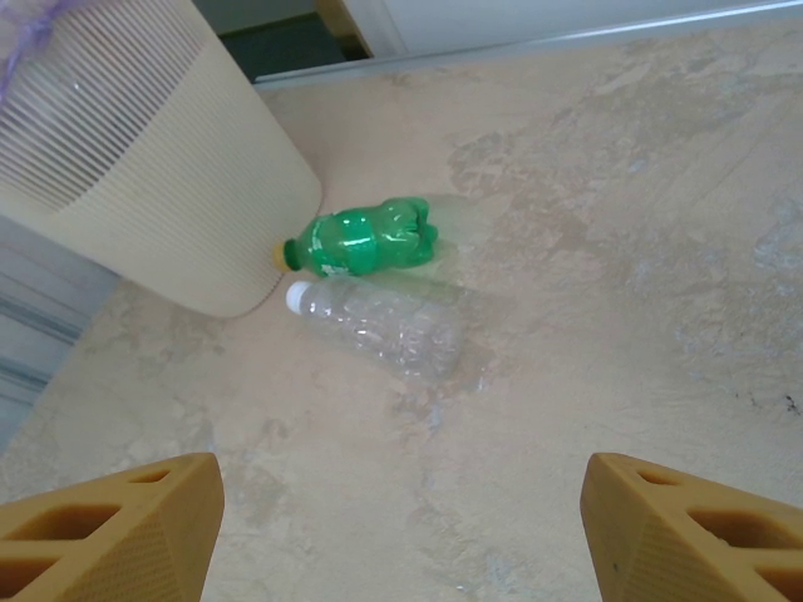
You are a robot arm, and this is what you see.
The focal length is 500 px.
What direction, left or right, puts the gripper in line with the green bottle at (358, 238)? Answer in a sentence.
With the gripper as reference, the green bottle at (358, 238) sits to the left.
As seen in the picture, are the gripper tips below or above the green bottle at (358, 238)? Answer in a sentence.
The gripper tips appear below the green bottle at (358, 238) in the picture.
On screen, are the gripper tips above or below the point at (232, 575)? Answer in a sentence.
In the image, the gripper tips are above the point at (232, 575).
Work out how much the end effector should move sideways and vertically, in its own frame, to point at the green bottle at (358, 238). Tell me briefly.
Go 4.0 cm left and 7.5 cm down.
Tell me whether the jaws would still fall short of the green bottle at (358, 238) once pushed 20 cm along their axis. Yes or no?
Yes.
